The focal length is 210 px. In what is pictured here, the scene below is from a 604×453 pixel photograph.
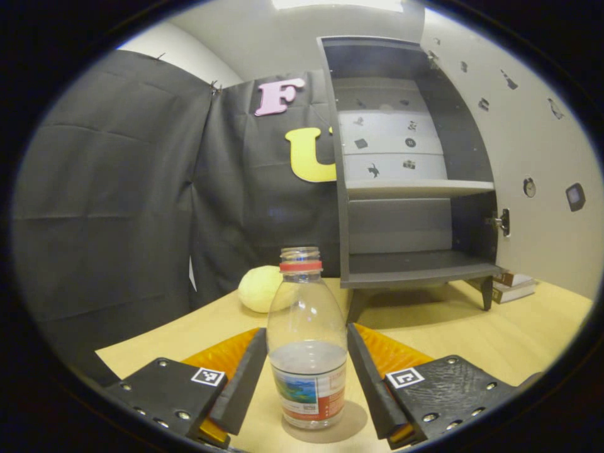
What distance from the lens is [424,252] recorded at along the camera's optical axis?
0.563 m

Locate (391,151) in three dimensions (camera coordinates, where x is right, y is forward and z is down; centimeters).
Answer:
(31.4, 61.6, -30.1)

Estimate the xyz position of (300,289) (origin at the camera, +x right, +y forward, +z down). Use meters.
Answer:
(-0.001, 0.125, 0.047)

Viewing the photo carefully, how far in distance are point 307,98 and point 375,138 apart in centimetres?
55.9

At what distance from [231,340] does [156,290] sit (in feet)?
2.871

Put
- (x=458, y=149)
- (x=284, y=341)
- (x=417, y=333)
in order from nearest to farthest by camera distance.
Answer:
(x=284, y=341)
(x=417, y=333)
(x=458, y=149)

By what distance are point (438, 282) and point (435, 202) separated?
0.371 metres

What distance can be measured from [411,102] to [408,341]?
2.996 ft

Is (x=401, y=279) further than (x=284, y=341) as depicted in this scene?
Yes

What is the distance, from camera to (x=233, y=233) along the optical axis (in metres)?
0.955

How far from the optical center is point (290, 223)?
87.0 cm

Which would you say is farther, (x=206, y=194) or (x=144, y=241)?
(x=206, y=194)

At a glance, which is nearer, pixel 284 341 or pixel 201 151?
pixel 284 341

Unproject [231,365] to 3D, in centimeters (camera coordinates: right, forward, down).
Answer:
(-4.2, 8.5, 9.2)

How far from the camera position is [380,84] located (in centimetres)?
60.6

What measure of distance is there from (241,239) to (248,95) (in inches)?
38.14

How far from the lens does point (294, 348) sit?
10.7 cm

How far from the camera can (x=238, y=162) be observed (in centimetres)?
92.8

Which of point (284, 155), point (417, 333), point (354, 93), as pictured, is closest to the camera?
point (417, 333)

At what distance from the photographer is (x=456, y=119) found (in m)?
0.386

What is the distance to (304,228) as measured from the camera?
0.863 metres

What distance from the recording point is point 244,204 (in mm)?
929

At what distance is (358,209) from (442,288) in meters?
0.430
